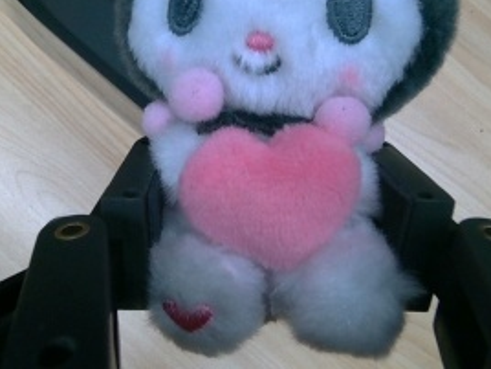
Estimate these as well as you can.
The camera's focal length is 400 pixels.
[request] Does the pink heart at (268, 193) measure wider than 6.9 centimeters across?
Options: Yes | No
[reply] No
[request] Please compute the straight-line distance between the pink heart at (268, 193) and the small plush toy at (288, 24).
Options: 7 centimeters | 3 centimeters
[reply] 3 centimeters
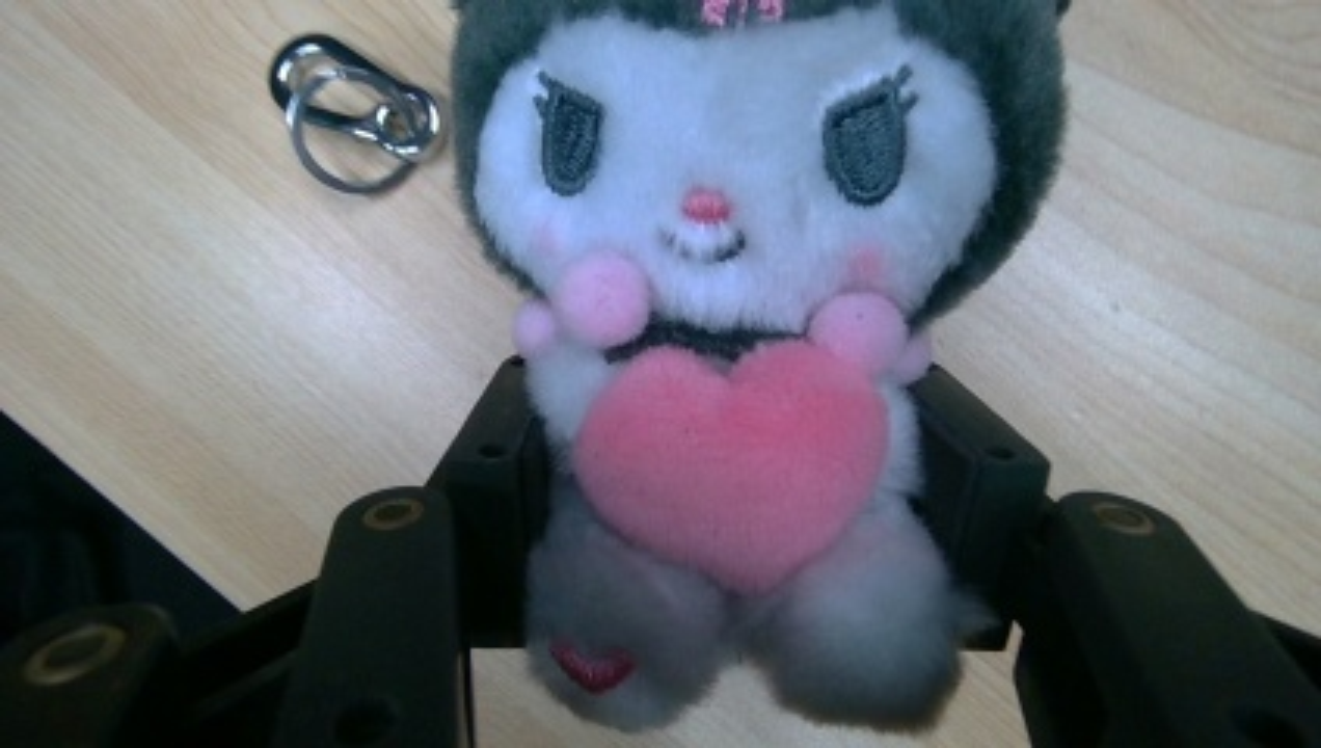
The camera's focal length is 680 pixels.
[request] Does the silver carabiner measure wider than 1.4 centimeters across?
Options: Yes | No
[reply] Yes
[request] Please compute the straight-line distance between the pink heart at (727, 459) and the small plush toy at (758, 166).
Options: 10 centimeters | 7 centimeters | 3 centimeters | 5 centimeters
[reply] 3 centimeters
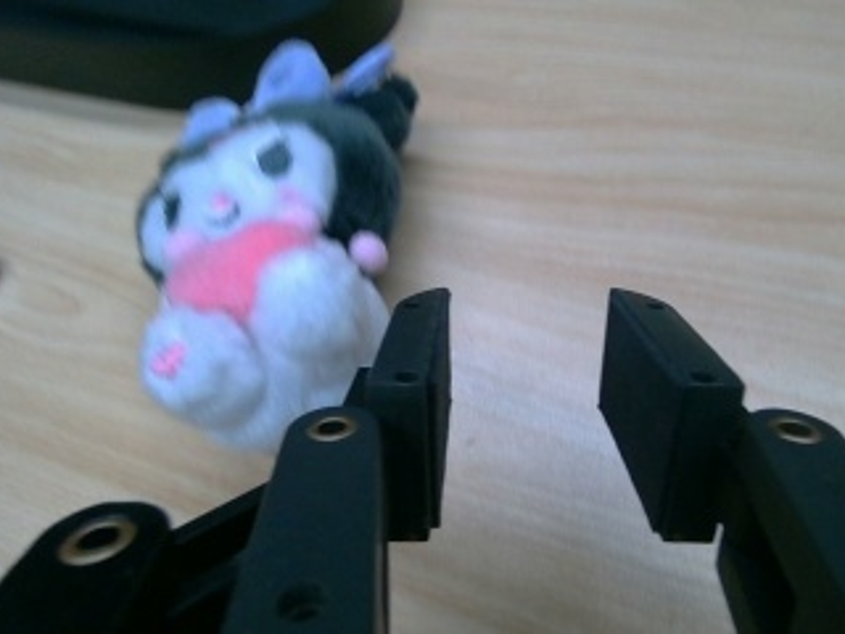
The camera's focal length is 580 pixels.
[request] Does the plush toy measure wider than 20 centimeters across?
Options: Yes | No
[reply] No
